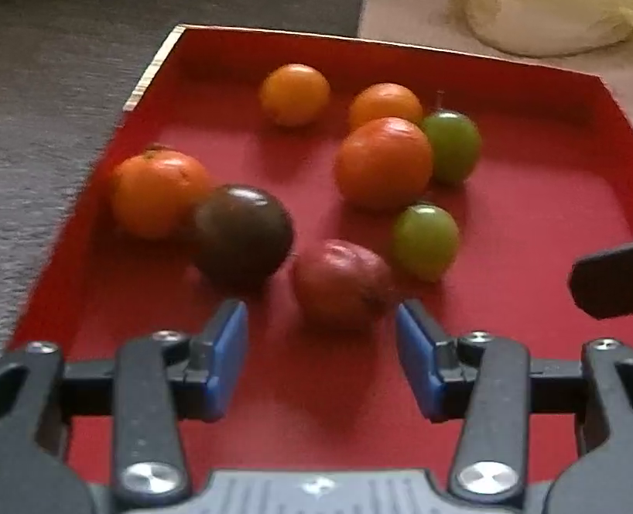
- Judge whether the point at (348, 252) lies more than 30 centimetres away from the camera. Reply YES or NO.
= NO
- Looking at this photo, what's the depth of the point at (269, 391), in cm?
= 18
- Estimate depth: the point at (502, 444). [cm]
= 7
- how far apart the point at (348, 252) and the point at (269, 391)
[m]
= 0.05
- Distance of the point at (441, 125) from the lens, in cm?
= 24
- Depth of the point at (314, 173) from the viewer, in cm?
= 25
